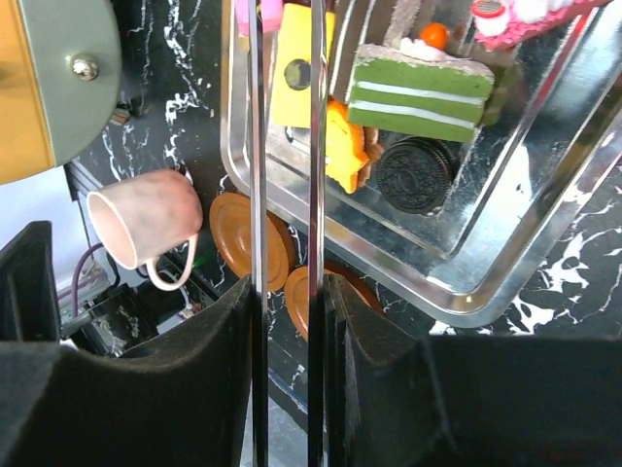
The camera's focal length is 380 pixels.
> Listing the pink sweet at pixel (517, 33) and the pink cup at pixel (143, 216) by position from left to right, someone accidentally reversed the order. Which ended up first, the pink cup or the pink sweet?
the pink sweet
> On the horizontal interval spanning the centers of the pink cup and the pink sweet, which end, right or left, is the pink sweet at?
right
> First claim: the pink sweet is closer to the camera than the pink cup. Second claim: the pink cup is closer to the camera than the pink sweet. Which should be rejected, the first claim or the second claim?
the second claim
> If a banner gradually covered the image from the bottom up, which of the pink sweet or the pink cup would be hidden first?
the pink cup
